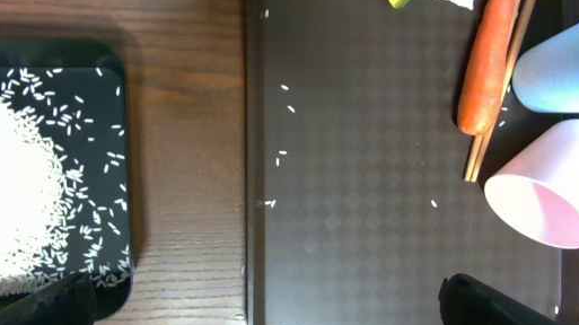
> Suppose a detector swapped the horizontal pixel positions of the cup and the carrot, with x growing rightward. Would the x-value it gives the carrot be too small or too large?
too large
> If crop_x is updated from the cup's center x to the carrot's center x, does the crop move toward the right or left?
left
